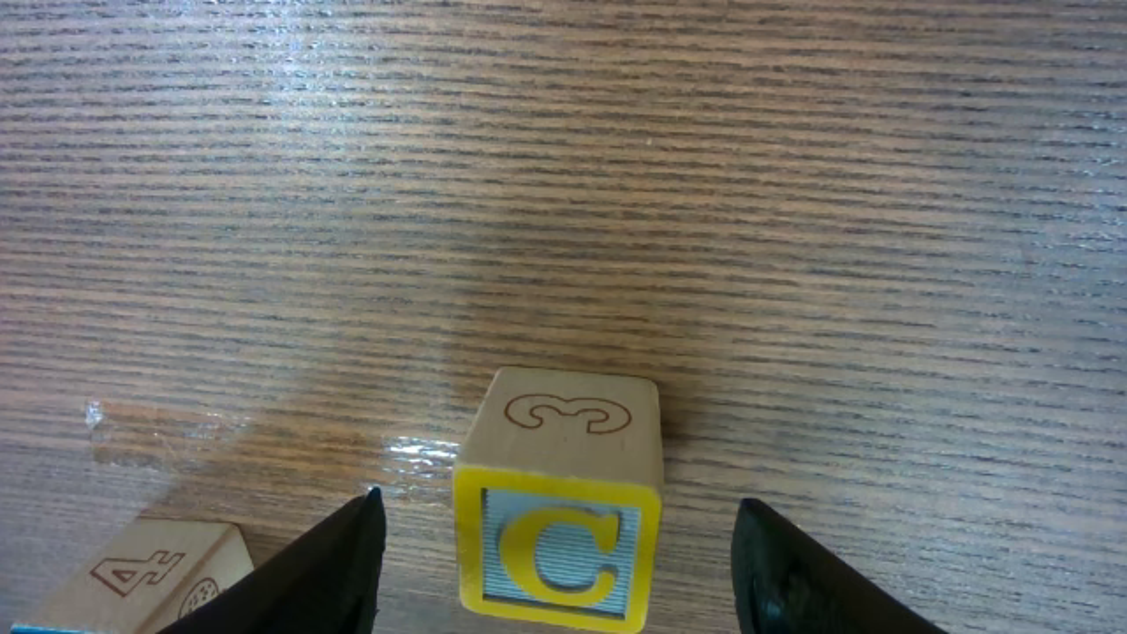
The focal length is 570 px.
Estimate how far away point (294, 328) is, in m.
0.110
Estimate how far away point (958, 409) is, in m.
0.099
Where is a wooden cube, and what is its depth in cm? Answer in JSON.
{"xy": [557, 467], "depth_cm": 8.1}
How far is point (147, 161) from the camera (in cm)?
10.1
